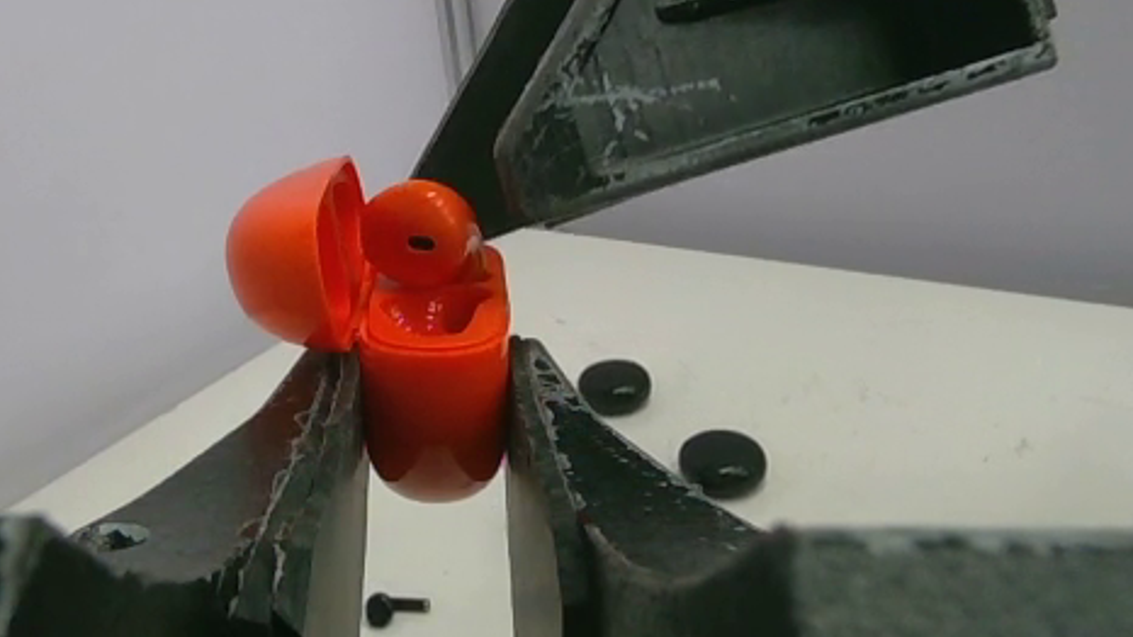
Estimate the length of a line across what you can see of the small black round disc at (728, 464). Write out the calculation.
Actual size: about 4.8 cm
Opposite edges: (679, 464), (767, 464)
Apparent size = 767 - 679 = 88 px
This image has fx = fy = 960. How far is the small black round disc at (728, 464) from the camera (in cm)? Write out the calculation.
Distance = focal length * actual size / apparent size = 960 * 4.8 / 88 = 52.4 cm
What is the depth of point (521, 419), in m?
0.11
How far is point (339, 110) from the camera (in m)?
0.87
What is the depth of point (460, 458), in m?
0.13
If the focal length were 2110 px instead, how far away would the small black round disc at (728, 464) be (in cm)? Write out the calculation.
Distance = focal length * actual size / apparent size = 2110 * 4.8 / 88 = 115.1 cm
